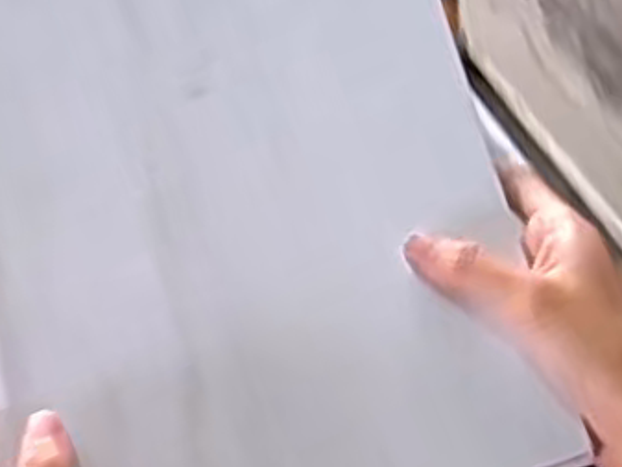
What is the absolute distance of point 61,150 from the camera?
0.441 m

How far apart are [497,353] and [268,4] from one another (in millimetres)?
172

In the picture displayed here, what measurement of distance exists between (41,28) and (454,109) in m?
0.167

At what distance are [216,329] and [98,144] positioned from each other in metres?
0.087

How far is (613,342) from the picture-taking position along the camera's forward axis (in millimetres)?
394

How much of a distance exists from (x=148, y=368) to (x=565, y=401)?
5.88 inches

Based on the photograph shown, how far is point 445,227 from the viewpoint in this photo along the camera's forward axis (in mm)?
437

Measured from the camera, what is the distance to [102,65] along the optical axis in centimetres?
46.1

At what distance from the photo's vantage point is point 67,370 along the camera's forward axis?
0.408 metres

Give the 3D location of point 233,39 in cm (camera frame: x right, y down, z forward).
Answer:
(-3.1, -7.9, 47.1)

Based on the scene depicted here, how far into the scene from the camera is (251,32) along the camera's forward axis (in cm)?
47.1

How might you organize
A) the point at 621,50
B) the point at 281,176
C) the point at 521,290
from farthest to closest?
the point at 621,50 > the point at 281,176 > the point at 521,290

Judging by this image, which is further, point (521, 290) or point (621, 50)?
point (621, 50)

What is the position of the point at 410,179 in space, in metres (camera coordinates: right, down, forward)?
(0.039, -0.021, 0.446)

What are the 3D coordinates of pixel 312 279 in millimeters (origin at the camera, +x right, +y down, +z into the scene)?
(1, 17, 430)

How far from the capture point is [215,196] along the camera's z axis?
0.442m

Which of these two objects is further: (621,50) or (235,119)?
(621,50)

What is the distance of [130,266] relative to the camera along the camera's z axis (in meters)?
0.422

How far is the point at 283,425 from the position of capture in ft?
1.343

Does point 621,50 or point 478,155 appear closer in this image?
point 478,155

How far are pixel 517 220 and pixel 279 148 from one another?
0.318 feet

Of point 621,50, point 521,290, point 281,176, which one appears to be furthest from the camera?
point 621,50

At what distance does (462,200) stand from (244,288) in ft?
0.298
